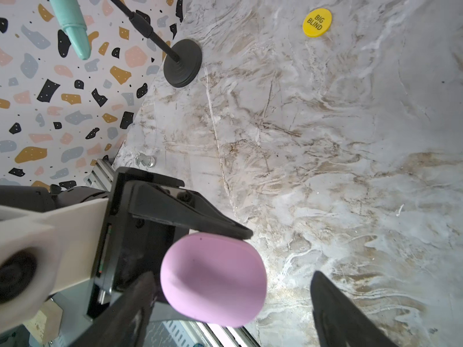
Query: What's the distance from the claw tips to the yellow disc in millimetres? Answer in JSON.
Result: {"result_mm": 439}
